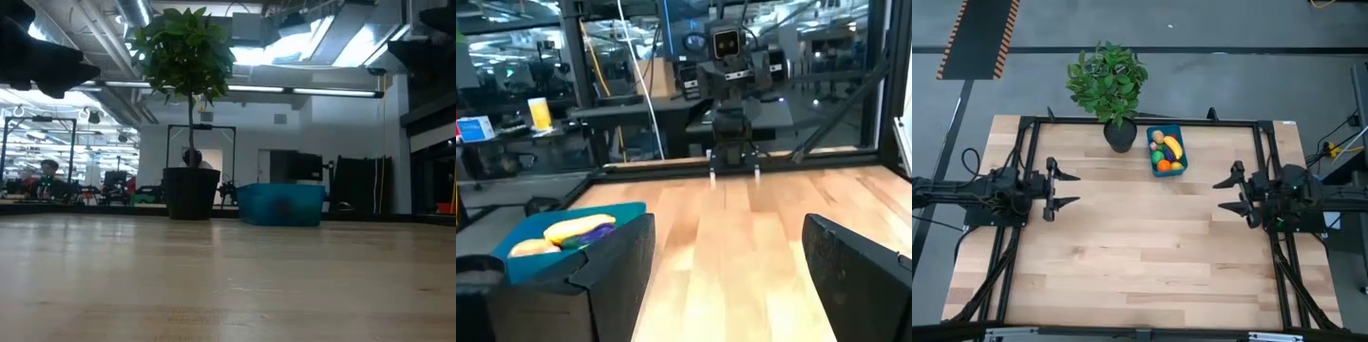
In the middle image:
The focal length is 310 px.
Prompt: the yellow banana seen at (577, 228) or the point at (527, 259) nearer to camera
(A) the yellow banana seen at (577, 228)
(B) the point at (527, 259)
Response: B

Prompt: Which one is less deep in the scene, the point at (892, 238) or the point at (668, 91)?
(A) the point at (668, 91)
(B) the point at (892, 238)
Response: B

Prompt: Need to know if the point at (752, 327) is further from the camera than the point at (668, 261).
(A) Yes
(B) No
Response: B

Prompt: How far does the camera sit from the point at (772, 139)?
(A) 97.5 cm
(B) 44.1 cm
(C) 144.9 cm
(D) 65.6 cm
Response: A

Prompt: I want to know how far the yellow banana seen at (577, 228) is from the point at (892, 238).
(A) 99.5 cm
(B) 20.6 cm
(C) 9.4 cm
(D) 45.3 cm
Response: D

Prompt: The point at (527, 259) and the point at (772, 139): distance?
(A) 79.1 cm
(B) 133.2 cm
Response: A

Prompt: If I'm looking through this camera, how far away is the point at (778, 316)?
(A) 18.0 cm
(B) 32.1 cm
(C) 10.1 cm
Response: B

